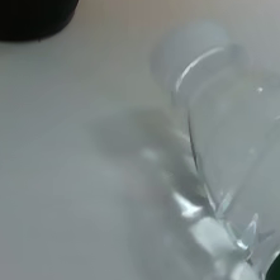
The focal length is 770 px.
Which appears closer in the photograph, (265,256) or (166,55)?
(265,256)

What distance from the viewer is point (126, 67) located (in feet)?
1.088

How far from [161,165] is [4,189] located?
6.5 cm

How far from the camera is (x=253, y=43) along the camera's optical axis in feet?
1.250

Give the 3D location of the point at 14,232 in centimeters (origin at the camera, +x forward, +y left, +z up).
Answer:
(24.9, 4.1, -3.0)

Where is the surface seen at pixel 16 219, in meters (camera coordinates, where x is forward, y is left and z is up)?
(0.253, 0.040, -0.026)

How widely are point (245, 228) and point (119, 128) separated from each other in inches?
2.91

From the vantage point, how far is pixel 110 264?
9.98 inches

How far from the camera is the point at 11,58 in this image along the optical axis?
1.015ft

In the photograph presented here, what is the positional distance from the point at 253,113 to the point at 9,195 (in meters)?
0.086

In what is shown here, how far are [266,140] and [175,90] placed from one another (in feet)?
0.161

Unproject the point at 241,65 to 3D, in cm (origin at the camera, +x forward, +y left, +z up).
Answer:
(28.3, -3.7, 2.7)

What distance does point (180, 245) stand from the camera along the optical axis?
27.0 cm

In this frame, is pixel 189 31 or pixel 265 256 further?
pixel 189 31

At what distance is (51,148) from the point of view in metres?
0.282

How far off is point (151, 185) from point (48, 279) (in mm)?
61

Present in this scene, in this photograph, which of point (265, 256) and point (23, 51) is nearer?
point (265, 256)

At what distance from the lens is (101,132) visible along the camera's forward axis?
29.7 cm

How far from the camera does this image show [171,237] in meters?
0.271

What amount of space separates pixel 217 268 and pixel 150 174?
1.74 inches

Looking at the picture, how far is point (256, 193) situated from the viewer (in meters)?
0.248
